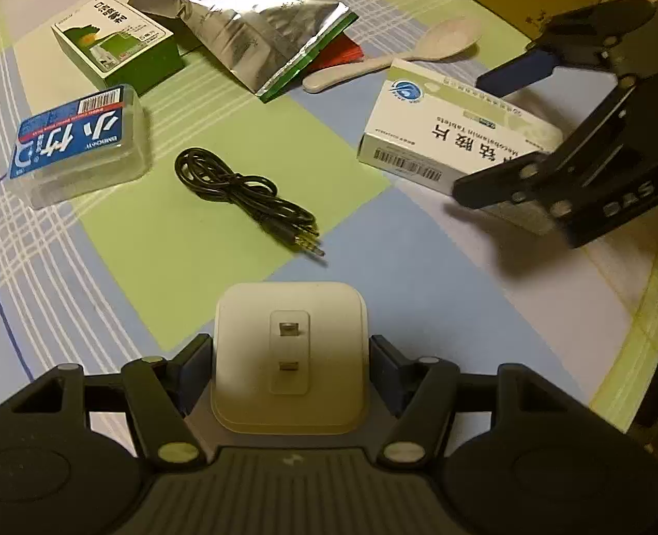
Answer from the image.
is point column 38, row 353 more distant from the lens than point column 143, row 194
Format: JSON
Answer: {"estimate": false}
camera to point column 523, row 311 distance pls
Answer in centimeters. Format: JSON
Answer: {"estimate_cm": 18.2}
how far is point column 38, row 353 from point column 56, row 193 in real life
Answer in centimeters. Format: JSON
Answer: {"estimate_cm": 8.6}
